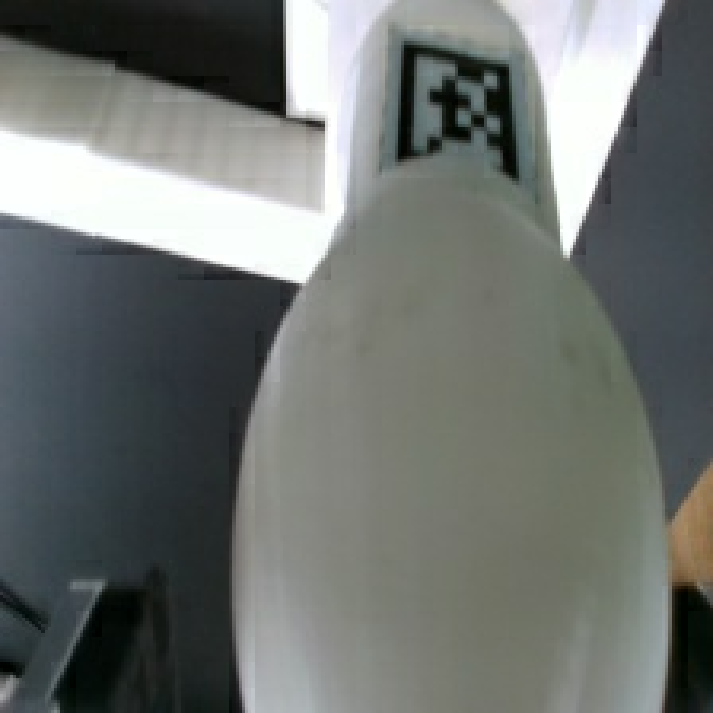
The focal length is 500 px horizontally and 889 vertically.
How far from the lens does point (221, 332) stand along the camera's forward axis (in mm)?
245

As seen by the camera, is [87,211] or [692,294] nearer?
[87,211]

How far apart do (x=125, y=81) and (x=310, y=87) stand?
68 millimetres

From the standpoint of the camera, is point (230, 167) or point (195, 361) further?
point (195, 361)

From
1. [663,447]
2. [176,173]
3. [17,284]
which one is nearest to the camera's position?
[176,173]

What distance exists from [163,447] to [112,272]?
7.2cm

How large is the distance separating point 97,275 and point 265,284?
0.248ft

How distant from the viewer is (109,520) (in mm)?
307

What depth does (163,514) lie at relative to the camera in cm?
30.6

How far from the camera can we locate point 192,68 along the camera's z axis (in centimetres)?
18.9

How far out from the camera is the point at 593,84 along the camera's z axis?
6.21 inches

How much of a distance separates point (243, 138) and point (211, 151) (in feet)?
0.041

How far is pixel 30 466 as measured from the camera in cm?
28.4

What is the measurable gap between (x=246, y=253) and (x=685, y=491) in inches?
10.93

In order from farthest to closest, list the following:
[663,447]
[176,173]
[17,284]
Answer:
[663,447], [17,284], [176,173]

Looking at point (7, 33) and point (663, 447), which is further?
point (663, 447)

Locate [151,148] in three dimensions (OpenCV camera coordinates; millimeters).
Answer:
(-72, -39, 174)

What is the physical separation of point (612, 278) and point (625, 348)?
0.031 metres

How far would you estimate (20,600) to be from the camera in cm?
34.5

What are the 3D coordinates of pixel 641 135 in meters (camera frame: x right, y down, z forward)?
(0.113, -0.049, 0.204)

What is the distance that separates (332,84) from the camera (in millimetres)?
128

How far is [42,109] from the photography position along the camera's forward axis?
0.169m

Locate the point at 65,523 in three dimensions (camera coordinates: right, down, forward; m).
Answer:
(-0.180, 0.059, 0.307)
